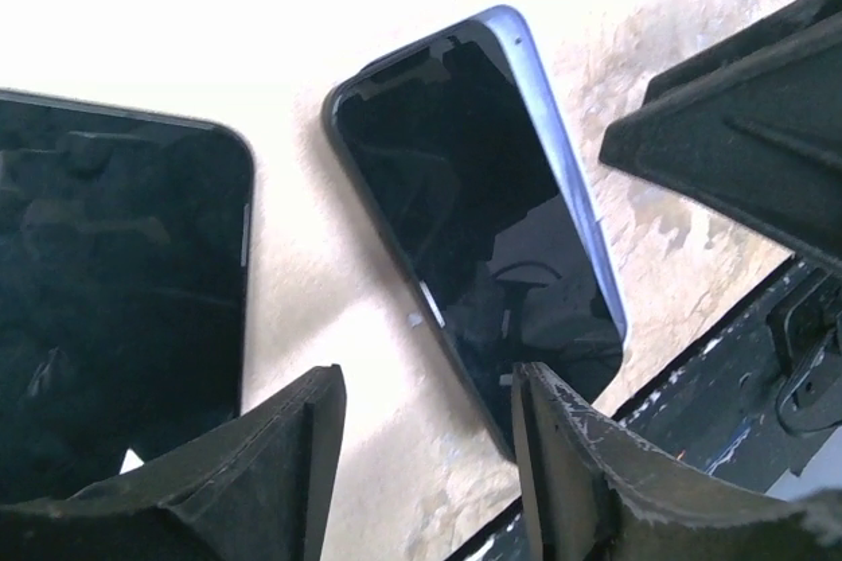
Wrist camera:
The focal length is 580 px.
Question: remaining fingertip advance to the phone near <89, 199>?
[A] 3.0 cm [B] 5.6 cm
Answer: [A] 3.0 cm

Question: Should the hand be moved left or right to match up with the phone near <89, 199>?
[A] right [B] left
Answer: [B] left

